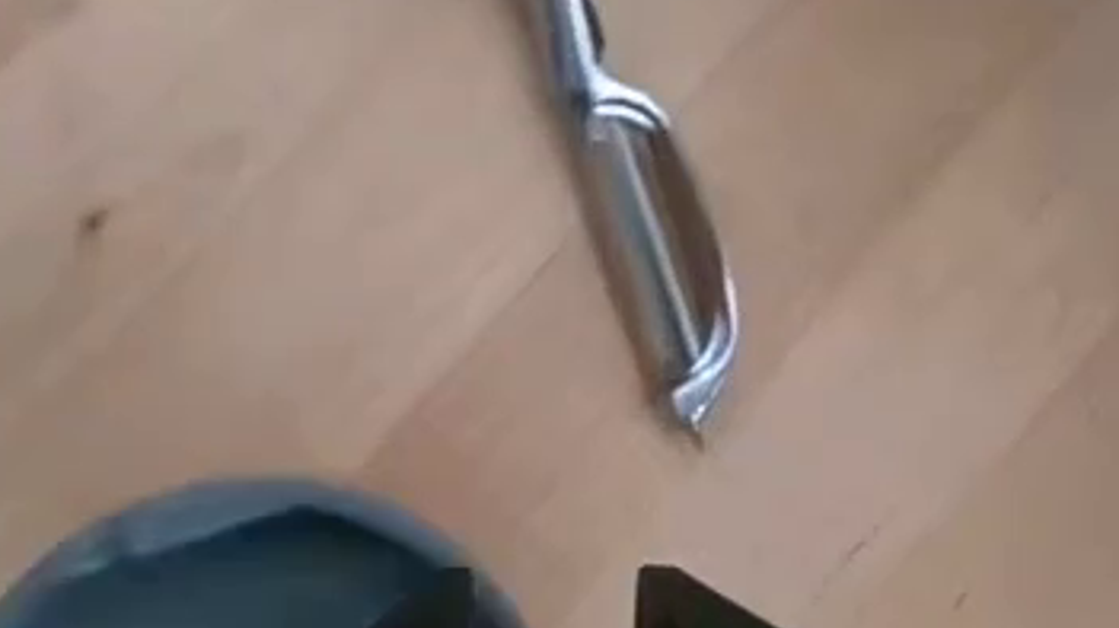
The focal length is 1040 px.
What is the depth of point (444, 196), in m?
0.190
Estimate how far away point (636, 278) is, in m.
0.188
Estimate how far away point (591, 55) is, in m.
0.179
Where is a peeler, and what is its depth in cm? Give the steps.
Position in the image: (651, 227)
Edge pixels: (579, 160), (671, 125)
Apparent size = √((671 − 579)² + (160 − 125)²) = 98 px
Actual size ≈ 1.7 cm
Depth = focal length × actual size ÷ apparent size = 1040 × 1.7 ÷ 98 = 18.0 cm
